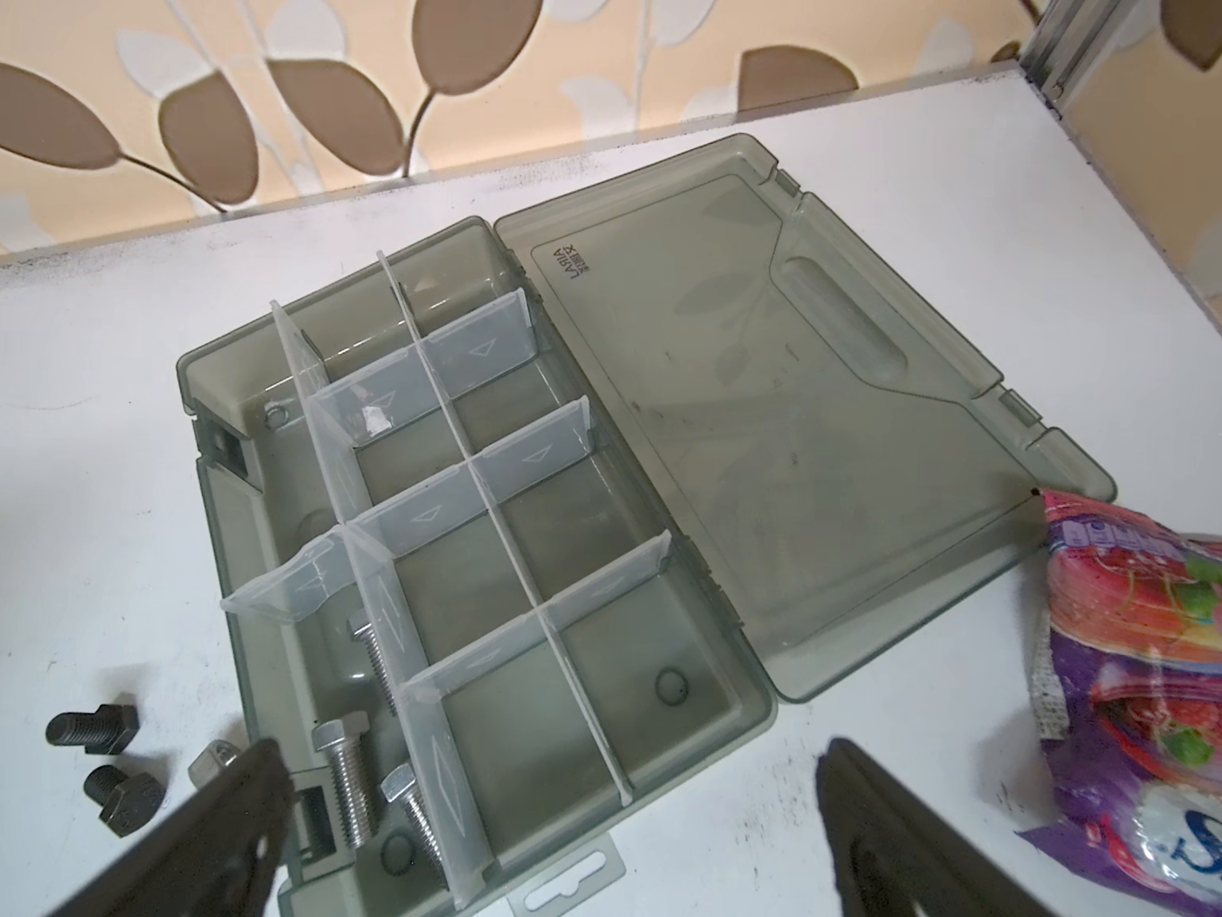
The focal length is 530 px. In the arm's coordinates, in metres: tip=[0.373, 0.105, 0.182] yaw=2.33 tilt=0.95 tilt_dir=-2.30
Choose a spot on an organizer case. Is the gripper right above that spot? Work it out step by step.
Organizer case: pixel (755, 661)
Going straight down, the gripper lands at: (590, 766)
Offset right in the image ≈ 0.069 m
Offset up in the image ≈ 0.035 m
Image right, in the arm's axes = (cos(yaw), sin(yaw)) = (cos(2.33), sin(2.33)) = (-0.688, 0.725)
Image up, in the arm's axes = (-sin(yaw), cos(yaw)) = (-0.725, -0.688)
Move = offset right × image right + offset up × image up = 0.069 × (-0.688, 0.725) + 0.035 × (-0.725, -0.688) = (-0.073, 0.026) m
Target = tip + move = (0.373, 0.105) + (-0.073, 0.026) = (0.300, 0.131) m
Length of the move = √((-0.073)² + 0.026²) = 0.077 m
Lined up (within 0.02 m)? 0.077 ≥ 0.02, so no
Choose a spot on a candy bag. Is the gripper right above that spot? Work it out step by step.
Candy bag: pixel (1175, 702)
Going straight down, the gripper lands at: (590, 766)
Offset right in the image ≈ 0.223 m
Offset up in the image ≈ 0.019 m
Image right, in the arm's axes = (cos(yaw), sin(yaw)) = (cos(2.33), sin(2.33)) = (-0.688, 0.725)
Image up, in the arm's axes = (-sin(yaw), cos(yaw)) = (-0.725, -0.688)
Move = offset right × image right + offset up × image up = 0.223 × (-0.688, 0.725) + 0.019 × (-0.725, -0.688) = (-0.167, 0.149) m
Target = tip + move = (0.373, 0.105) + (-0.167, 0.149) = (0.206, 0.254) m
Length of the move = √((-0.167)² + 0.149²) = 0.224 m
Lined up (within 0.02 m)? 0.224 ≥ 0.02, so no
